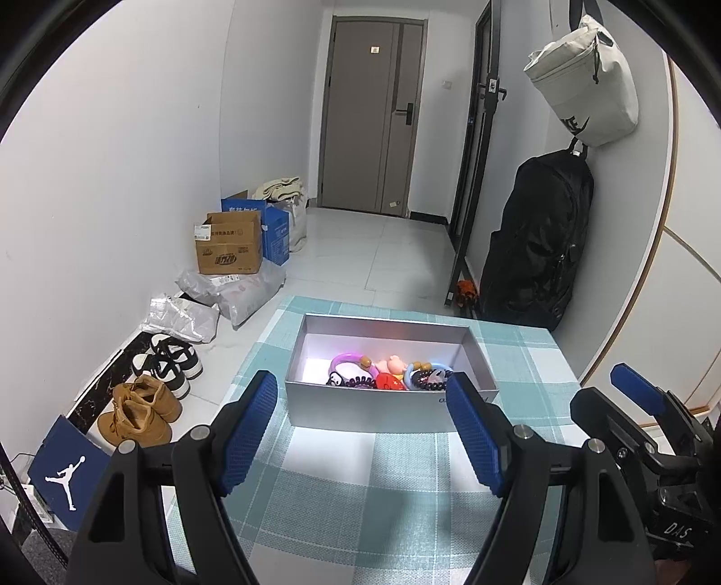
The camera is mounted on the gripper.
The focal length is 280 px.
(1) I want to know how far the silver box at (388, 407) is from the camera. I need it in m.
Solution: roughly 0.216 metres
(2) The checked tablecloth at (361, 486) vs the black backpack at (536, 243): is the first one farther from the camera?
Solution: no
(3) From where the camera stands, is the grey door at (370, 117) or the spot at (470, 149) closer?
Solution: the spot at (470, 149)
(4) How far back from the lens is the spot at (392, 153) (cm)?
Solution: roughly 215.8 centimetres
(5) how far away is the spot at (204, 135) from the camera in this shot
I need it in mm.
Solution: roughly 872 millimetres
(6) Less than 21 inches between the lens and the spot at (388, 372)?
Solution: yes
